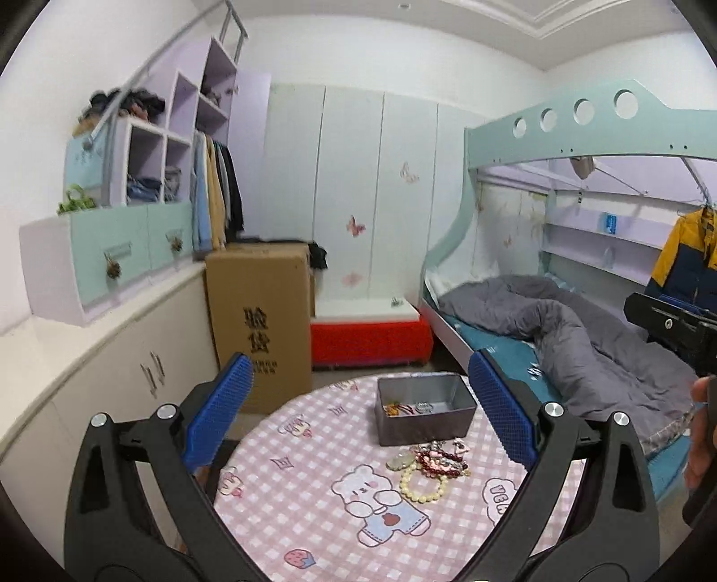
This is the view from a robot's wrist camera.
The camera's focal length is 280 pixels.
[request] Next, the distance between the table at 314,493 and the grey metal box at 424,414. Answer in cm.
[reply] 18.4 cm.
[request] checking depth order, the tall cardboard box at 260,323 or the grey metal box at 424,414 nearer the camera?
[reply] The grey metal box.
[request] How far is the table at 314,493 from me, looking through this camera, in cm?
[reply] 26.6 cm.
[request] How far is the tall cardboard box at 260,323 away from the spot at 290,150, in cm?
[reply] 110.9 cm.
